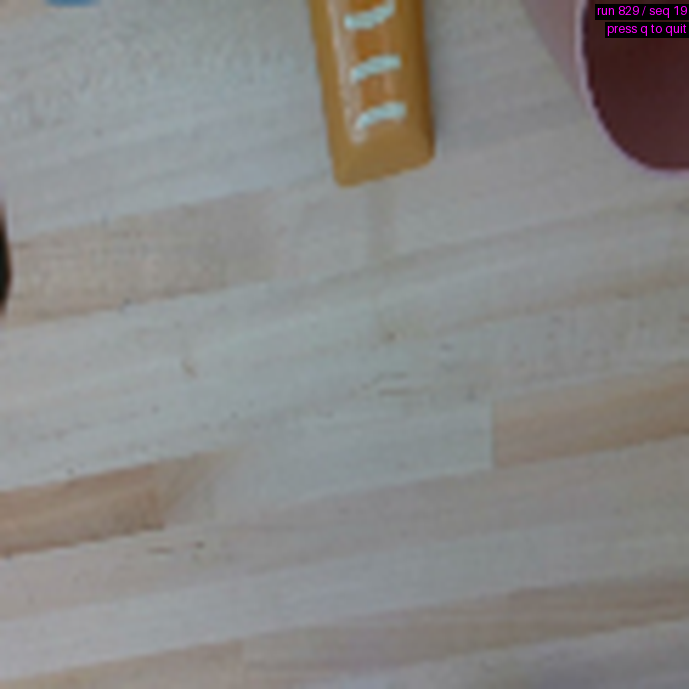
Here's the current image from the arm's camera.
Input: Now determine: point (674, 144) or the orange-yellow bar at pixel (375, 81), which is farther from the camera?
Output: The orange-yellow bar at pixel (375, 81).
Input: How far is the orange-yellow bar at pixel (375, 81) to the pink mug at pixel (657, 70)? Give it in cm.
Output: Roughly 11 centimeters in a straight line.
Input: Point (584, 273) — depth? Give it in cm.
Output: Roughly 33 centimeters from the viewpoint.
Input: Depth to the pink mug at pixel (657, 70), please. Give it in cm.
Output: The depth is 27 centimeters.
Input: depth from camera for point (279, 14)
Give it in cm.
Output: It's about 29 centimeters away.
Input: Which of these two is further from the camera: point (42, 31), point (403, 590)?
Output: That's point (403, 590).
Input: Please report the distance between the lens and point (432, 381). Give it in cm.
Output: About 35 centimeters.
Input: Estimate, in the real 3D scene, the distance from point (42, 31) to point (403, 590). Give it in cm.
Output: It's about 28 centimeters.
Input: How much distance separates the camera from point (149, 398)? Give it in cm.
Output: Approximately 36 centimeters.
